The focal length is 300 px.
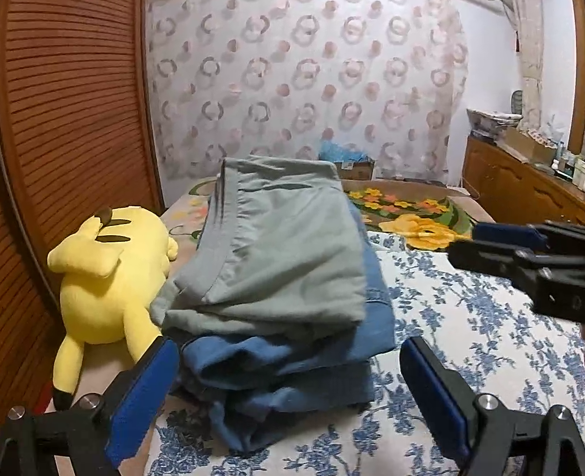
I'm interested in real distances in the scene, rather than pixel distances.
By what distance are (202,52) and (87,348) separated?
6.018ft

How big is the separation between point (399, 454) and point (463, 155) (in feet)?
7.59

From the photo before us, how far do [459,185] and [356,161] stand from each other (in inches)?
36.63

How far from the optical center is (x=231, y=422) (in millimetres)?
174

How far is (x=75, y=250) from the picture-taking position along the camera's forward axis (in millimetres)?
421

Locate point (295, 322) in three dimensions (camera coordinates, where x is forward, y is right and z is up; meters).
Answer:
(0.180, 0.002, -0.052)

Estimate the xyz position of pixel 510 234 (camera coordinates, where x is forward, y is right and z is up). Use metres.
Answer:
(0.189, 0.173, 0.006)

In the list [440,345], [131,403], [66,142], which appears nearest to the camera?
[131,403]

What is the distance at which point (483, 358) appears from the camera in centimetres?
24.0

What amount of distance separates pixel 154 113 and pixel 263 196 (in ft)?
6.44

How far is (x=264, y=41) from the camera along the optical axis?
5.224ft

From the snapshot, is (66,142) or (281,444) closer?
(281,444)

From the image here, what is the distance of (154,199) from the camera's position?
3.763 feet

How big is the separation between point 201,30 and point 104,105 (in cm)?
124.1

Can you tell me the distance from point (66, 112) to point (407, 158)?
78.43 inches

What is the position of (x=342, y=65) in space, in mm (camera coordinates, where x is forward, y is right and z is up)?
(1687, 327, 1126)

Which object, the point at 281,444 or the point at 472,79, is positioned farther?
the point at 472,79

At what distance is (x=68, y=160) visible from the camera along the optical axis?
0.58 metres

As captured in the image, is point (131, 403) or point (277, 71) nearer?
point (131, 403)

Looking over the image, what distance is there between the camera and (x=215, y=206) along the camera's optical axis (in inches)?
11.26

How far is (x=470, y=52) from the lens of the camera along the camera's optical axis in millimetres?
1541

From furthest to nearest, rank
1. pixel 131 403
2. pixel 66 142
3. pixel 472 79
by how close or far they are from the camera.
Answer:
pixel 472 79, pixel 66 142, pixel 131 403

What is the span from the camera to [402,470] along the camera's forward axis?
0.16 metres
